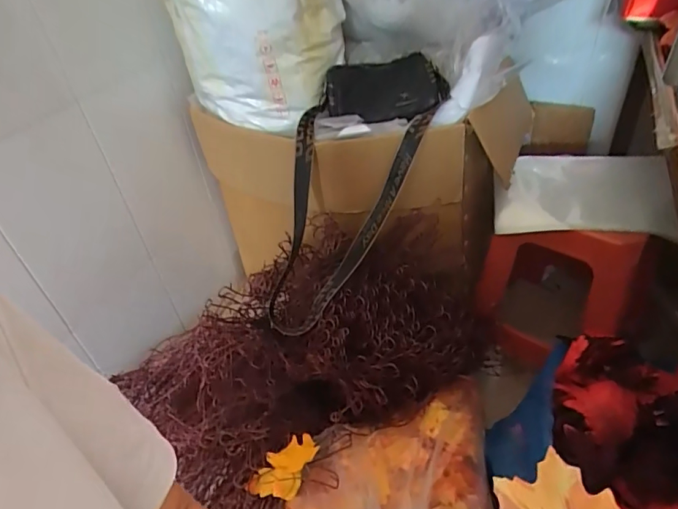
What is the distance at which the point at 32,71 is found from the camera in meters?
0.98

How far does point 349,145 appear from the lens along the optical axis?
91.7cm

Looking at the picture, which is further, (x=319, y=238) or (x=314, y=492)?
(x=319, y=238)

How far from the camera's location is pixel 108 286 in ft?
4.24

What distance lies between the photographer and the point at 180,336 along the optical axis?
119.7 cm

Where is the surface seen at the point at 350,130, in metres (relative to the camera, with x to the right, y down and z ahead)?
(0.023, -0.234, 0.889)

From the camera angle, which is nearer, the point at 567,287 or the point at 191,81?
the point at 191,81

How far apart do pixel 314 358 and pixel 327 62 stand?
0.61 m

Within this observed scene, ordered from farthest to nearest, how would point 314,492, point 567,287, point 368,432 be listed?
point 567,287
point 368,432
point 314,492

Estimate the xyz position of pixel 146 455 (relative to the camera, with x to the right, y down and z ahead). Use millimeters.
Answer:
(-111, 116, 272)

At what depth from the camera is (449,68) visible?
1005 mm

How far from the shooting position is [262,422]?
3.071ft

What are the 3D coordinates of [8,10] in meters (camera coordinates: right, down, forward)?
(-0.621, -0.458, 0.885)

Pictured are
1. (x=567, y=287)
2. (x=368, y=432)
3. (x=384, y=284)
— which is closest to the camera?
(x=368, y=432)

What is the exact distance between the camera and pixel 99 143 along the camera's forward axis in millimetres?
995

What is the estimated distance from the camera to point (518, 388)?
1.13 metres

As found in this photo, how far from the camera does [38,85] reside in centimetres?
99.5

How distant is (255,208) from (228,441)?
0.62 m

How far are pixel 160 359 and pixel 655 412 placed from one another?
103.8 centimetres

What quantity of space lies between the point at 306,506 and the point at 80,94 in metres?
0.88

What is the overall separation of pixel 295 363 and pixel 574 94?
1182 mm

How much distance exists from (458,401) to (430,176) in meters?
0.47

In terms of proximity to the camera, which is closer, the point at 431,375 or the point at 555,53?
the point at 431,375
